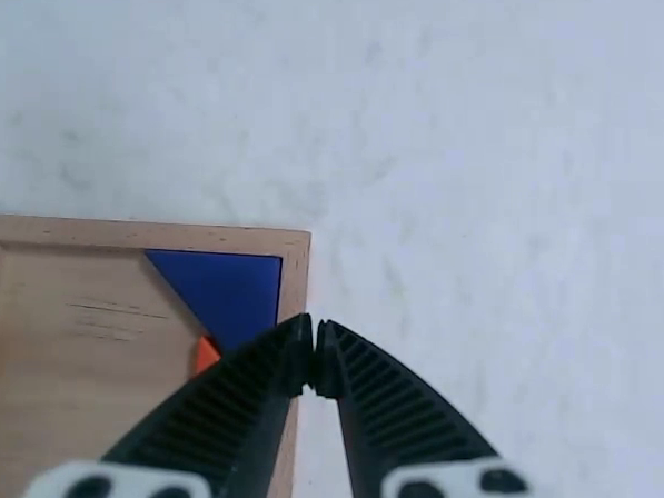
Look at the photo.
[request] Tell me the distance from the viewpoint to the spot at (127, 374).
[reply] About 17 cm
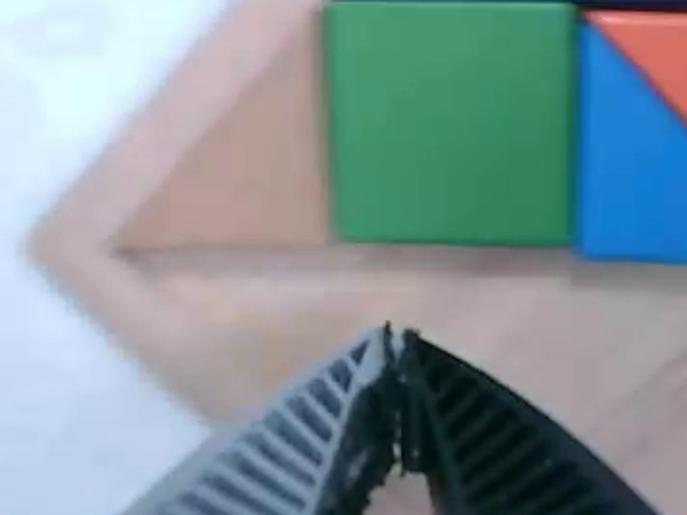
[request] Tell me the distance from the viewpoint to the spot at (606, 359).
[reply] About 13 cm
